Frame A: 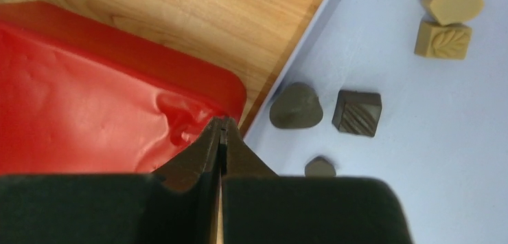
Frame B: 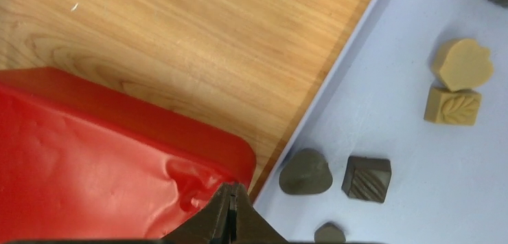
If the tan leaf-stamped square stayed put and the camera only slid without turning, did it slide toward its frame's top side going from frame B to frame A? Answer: no
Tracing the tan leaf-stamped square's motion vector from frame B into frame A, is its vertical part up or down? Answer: up
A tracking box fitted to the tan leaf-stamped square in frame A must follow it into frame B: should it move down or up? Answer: down
